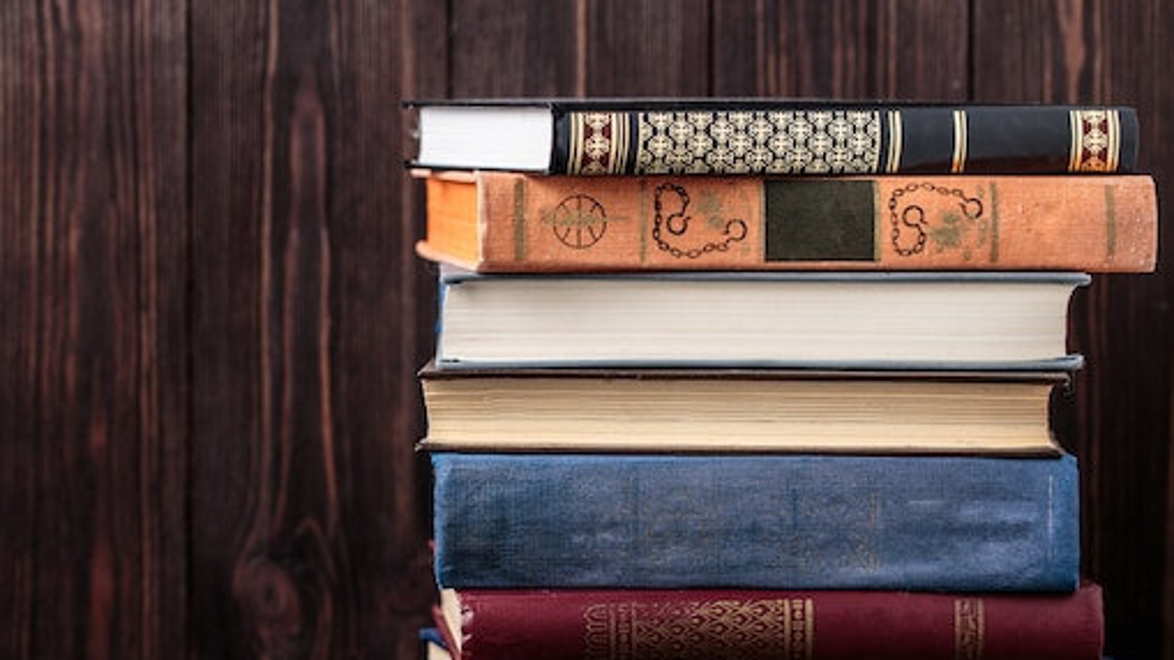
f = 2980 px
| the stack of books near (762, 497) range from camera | 946 mm |
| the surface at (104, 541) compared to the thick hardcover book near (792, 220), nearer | the thick hardcover book near (792, 220) |
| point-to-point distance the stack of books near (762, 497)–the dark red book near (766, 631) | 43 mm |
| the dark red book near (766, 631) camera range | 941 mm |
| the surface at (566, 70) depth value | 1091 mm |
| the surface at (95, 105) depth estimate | 1091 mm |
